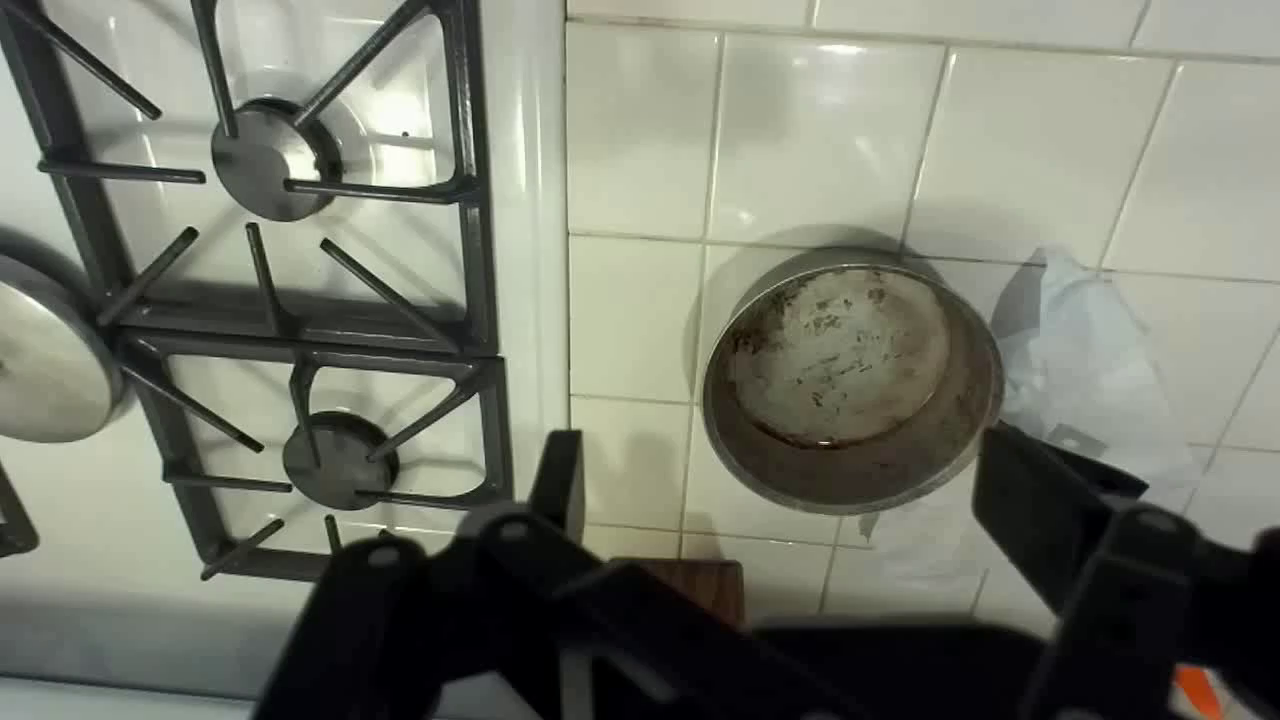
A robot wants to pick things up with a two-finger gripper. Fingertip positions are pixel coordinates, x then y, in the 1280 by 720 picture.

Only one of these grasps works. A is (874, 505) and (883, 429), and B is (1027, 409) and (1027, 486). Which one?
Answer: A

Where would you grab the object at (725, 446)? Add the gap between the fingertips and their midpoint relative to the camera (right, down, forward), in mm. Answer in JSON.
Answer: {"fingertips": [[910, 395], [962, 473]], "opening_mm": 69, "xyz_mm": [179, 43, 449]}

